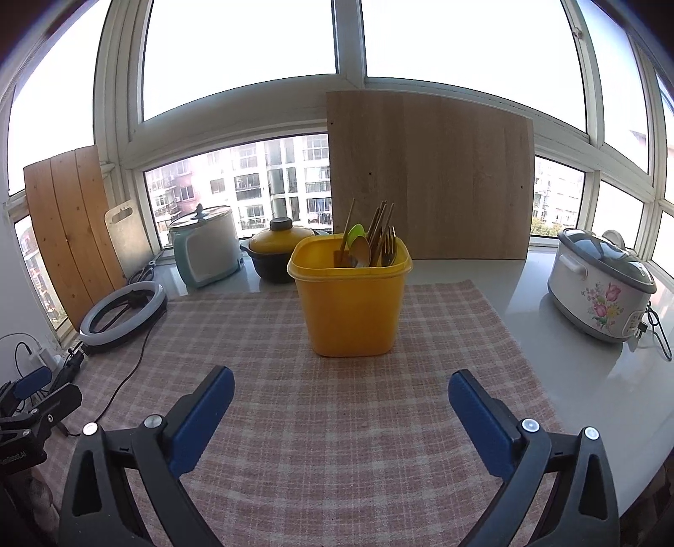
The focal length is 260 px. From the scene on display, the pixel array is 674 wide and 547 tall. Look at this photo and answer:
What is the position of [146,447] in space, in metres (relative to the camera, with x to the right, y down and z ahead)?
(-0.055, 0.045, 0.049)

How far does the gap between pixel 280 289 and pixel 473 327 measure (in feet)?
1.227

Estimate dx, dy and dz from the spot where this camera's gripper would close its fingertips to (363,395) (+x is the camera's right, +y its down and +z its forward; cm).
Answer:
(2.8, 9.0, 17.1)

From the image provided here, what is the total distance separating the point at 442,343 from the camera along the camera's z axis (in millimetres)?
366

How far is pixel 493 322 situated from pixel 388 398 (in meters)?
0.240

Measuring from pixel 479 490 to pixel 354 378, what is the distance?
0.212 meters

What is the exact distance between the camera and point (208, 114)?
1.584 feet

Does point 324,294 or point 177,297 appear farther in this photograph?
point 177,297

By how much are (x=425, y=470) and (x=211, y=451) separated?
23.4cm

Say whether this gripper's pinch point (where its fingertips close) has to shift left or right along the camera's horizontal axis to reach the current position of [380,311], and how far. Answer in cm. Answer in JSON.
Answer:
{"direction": "right", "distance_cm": 4.8}

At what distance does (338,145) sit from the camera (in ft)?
1.669

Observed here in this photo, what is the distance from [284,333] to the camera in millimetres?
407

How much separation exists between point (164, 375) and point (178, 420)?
0.351 meters

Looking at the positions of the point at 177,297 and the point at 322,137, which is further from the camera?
the point at 322,137

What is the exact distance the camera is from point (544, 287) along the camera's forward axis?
1.583ft

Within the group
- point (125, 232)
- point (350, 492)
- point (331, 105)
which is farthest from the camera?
point (125, 232)

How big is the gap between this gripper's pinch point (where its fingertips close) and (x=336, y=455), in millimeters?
170

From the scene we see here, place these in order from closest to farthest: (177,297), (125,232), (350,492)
(350,492) → (177,297) → (125,232)

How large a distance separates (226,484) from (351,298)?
0.831 ft

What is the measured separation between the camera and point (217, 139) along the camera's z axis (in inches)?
20.90

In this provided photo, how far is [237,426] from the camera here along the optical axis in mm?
262

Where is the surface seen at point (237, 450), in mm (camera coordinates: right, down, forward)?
(-114, 176, 234)

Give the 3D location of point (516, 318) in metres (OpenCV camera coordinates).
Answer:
(0.328, 0.047, 0.397)

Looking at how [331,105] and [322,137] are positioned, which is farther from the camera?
[322,137]

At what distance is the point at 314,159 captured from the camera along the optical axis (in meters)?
0.625

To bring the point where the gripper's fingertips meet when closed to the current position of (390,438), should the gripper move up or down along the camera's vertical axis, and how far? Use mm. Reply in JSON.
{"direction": "down", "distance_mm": 122}

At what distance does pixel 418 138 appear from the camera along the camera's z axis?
0.493 meters
